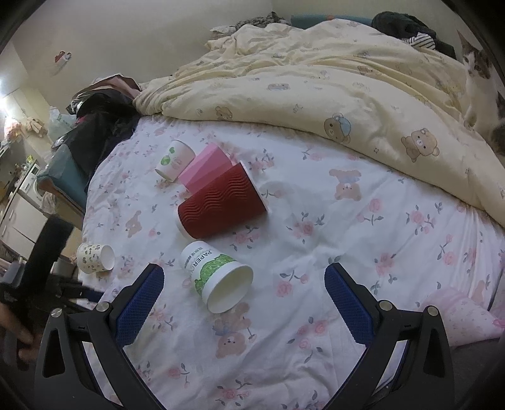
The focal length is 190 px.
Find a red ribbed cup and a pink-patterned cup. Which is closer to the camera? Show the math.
Red ribbed cup: at (228, 201), depth: about 25.9 cm
Pink-patterned cup: at (211, 162), depth: about 34.5 cm
Compare the depths: 25.9 < 34.5
Closer: red ribbed cup
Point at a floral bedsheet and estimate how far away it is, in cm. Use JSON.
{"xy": [406, 239], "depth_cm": 18.8}
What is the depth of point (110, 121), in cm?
81.9
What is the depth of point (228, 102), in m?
0.42
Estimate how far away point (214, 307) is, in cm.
20.8
